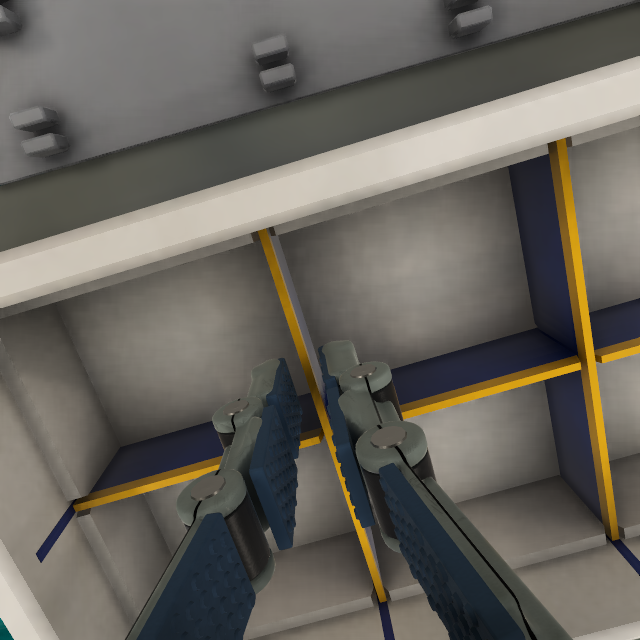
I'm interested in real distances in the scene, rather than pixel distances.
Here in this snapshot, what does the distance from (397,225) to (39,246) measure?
13.6cm

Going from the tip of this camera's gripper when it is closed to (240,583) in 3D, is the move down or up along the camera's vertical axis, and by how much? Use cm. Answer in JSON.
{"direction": "down", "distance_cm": 2.8}

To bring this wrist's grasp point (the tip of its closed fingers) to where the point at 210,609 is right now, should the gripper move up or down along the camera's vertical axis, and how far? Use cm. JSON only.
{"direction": "down", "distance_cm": 2.6}

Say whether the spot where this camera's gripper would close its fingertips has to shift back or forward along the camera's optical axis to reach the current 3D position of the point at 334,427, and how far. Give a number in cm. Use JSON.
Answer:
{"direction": "back", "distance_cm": 4.6}

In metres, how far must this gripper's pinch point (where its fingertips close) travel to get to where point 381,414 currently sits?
0.04

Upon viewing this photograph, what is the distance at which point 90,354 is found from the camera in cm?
21.9

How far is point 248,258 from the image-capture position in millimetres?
210

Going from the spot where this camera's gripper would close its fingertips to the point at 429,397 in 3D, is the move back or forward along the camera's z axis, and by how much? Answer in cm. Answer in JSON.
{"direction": "forward", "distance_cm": 2.4}

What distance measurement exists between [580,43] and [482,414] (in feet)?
0.56

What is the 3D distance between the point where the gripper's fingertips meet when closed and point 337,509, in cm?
10.5

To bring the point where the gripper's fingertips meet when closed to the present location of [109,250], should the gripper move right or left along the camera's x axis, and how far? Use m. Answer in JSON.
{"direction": "left", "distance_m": 0.053}

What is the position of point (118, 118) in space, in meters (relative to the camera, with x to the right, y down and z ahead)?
(-0.085, -0.085, 0.205)

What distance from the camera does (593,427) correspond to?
0.20 metres

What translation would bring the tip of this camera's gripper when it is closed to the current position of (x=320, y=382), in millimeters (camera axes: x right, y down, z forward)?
(3, -2, 35)

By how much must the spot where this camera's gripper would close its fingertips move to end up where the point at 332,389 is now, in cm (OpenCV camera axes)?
(0.7, -0.8, -2.5)

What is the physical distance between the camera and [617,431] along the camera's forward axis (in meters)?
0.24

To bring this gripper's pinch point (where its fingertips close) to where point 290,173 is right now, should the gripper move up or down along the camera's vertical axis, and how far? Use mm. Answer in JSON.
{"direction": "up", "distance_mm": 66}

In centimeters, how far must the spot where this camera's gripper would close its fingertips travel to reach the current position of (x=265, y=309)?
6.3

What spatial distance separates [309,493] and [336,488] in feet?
0.04

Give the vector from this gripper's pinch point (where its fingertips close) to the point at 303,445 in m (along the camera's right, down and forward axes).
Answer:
(-0.003, 0.021, 0.021)
